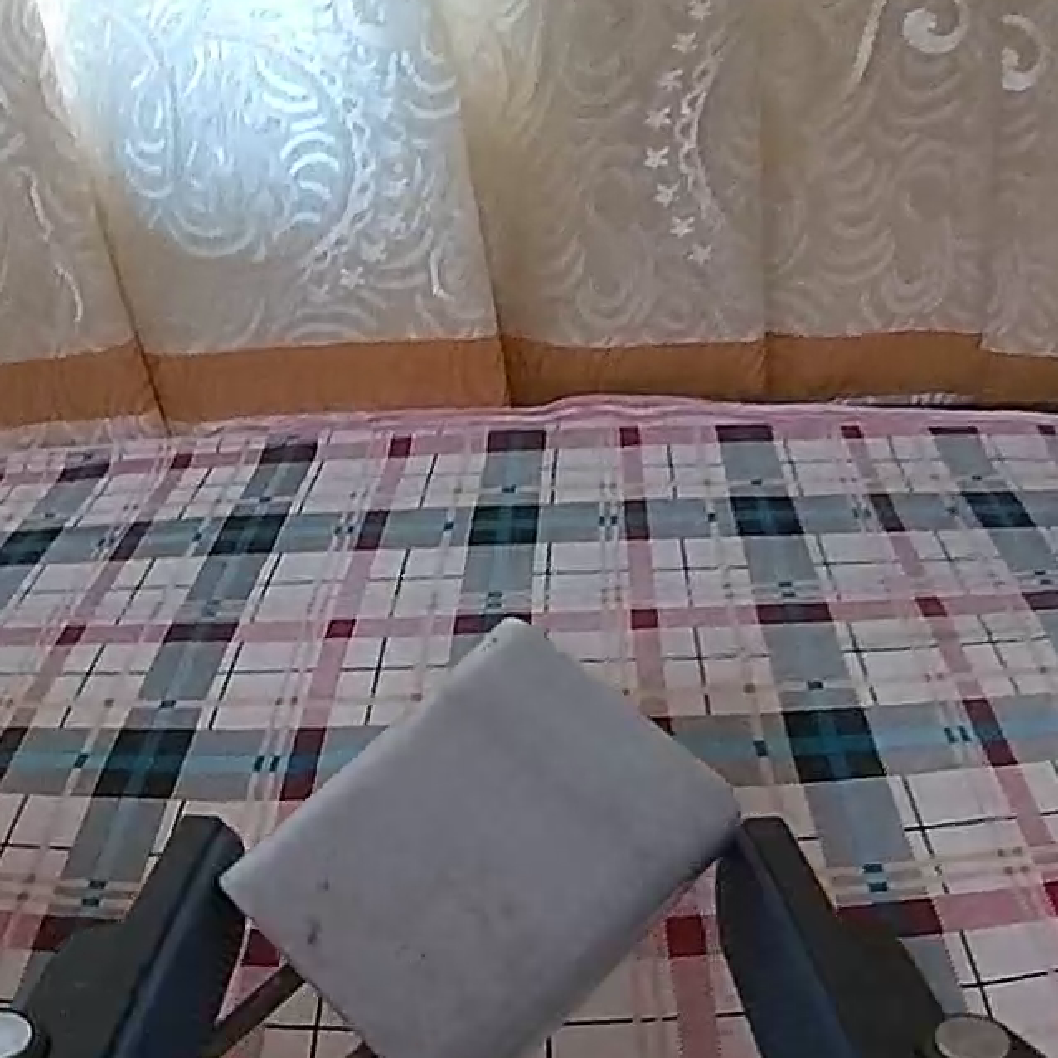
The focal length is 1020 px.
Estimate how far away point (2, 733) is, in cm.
25.0
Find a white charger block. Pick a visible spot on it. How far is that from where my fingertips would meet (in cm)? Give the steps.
Where the fingertips would meet: pixel (484, 854), depth ≈ 12.9 cm
White charger block: pixel (468, 879), depth ≈ 10.3 cm
Forward = object depth - fingertip depth = 10.3 - 12.9 = -2.6 cm
Right of the fingertips ≈ -0.2 cm
Down from the fingertips ≈ -0.5 cm
Total distance = sqrt(forward^2 + right^2 + down^2) = sqrt((-2.6)^2 + (-0.2)^2 + (-0.5)^2) = 2.7 cm
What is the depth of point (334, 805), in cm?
10.8
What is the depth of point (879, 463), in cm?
34.0
